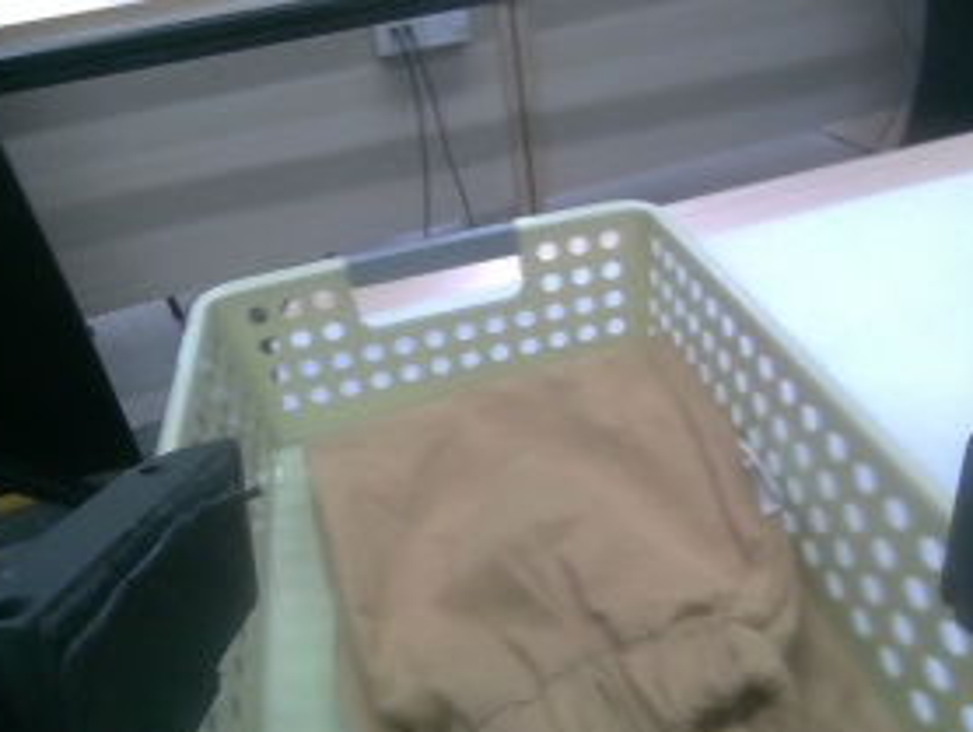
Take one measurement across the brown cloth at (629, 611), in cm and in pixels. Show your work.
Actual size ~ 14.8 cm
Opposite edges: (347, 697), (793, 563)
Size in pixels = sqrt((793 - 347)**2 + (697 - 563)**2) = 466 px
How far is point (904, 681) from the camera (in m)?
0.214
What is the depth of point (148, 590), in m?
0.070
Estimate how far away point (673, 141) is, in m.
1.672
